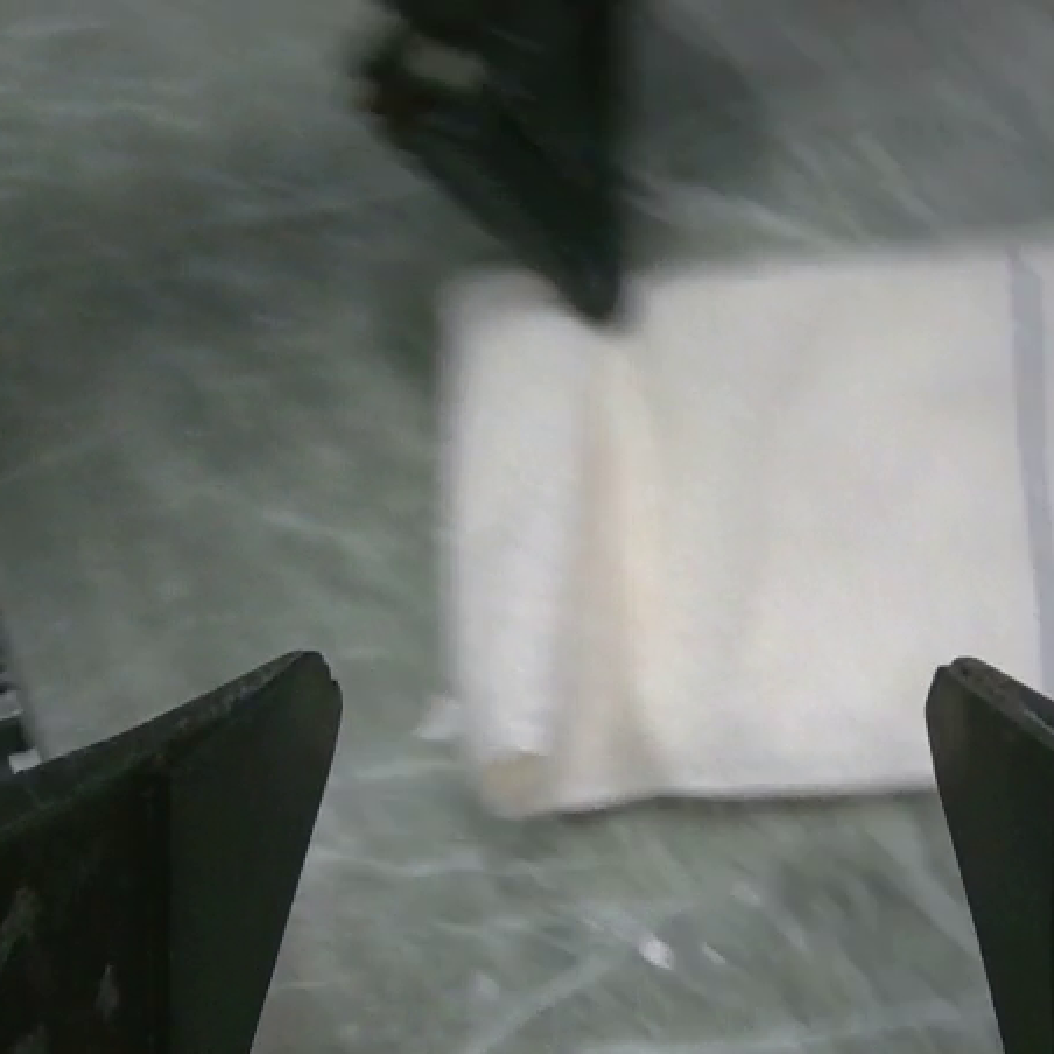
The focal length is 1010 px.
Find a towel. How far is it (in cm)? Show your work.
Location: (894, 460)
Edge pixels: (883, 256), (906, 789)
Apparent size = √((906 − 883)² + (789 − 256)²) = 533 px
Actual size ≈ 16.1 cm
Distance from the camera = focal length × actual size ÷ apparent size = 1010 × 16.1 ÷ 533 = 30.5 cm
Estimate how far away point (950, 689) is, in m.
0.137
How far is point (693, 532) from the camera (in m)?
0.287
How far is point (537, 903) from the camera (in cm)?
27.8
